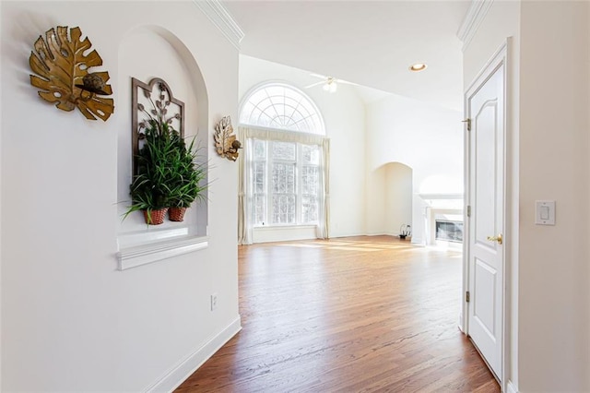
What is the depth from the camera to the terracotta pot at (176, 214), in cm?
183.6
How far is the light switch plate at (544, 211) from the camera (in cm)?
148.4
